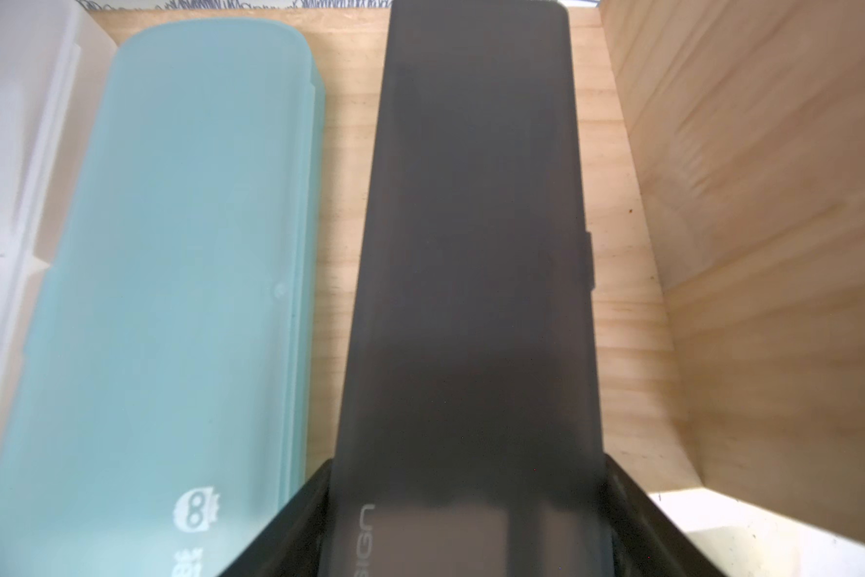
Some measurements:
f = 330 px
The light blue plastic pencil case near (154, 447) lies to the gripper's left.
